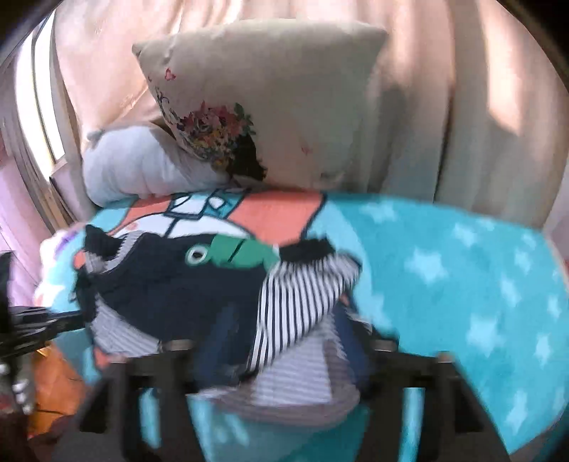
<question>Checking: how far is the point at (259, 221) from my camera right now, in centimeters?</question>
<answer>about 30.9 centimeters</answer>
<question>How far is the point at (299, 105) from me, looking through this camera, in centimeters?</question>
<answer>about 21.9 centimeters</answer>
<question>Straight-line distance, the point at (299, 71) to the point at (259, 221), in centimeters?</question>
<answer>about 20.7 centimeters</answer>
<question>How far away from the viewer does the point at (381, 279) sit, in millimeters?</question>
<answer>about 220 millimeters</answer>
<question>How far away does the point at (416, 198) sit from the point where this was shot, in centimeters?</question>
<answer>about 32.5 centimeters</answer>
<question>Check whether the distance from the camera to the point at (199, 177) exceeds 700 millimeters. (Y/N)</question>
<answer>N</answer>
